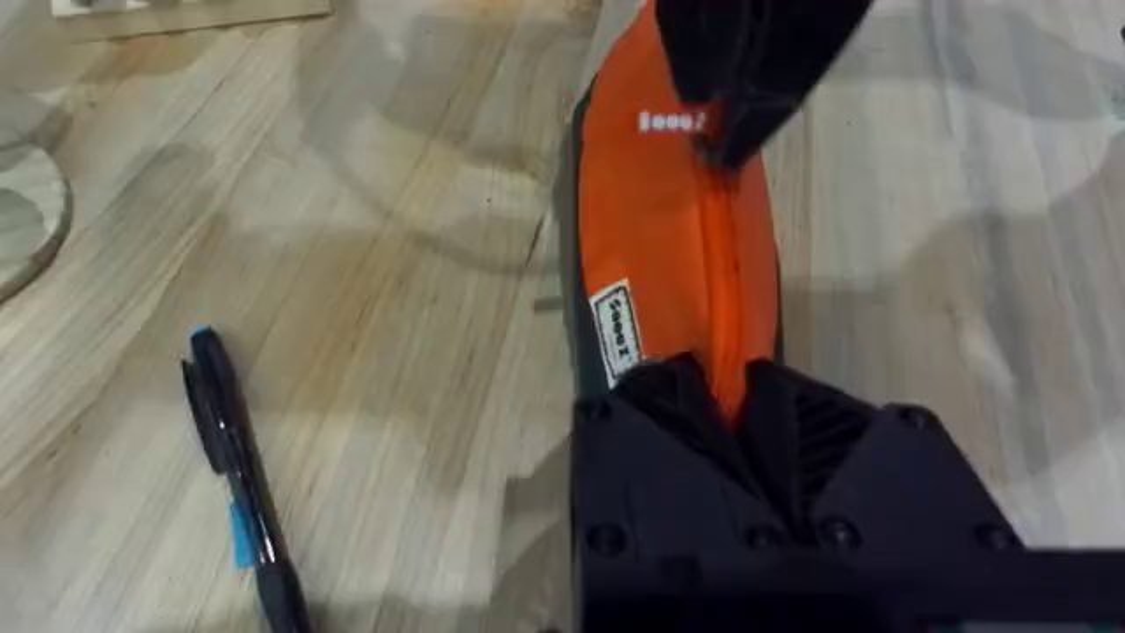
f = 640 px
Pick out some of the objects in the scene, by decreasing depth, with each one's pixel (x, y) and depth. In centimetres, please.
1. wooden board: [355, 199]; 29.5 cm
2. black pen: [220, 414]; 22.9 cm

